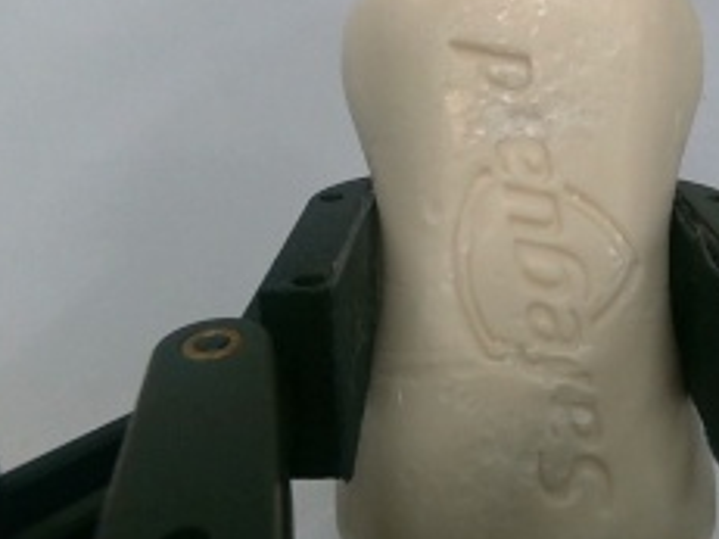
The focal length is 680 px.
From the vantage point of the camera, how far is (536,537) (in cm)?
8.3

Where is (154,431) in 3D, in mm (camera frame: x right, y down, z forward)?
(-18, 14, 65)

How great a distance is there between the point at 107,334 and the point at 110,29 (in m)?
0.090

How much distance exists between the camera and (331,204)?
0.100m

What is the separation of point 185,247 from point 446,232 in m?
0.118

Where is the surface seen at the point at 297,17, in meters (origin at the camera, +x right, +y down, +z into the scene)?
(-0.018, -0.075, 0.204)

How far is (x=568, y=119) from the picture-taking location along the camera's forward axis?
0.278ft

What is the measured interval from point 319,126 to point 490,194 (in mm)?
116

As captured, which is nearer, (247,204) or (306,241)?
(306,241)

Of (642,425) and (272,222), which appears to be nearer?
(642,425)

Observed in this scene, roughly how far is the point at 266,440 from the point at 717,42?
187mm

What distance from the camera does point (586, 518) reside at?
3.24 inches

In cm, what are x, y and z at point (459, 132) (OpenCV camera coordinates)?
(1.3, -1.8, 8.8)

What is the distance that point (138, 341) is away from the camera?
0.188 m

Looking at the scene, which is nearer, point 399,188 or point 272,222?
point 399,188

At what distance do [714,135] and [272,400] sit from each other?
164 mm

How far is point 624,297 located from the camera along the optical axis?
0.277 ft

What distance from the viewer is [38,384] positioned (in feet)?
0.618

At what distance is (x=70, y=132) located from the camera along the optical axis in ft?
0.669

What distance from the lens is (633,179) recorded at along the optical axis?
0.085 metres

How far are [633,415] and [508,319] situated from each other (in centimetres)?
2.0
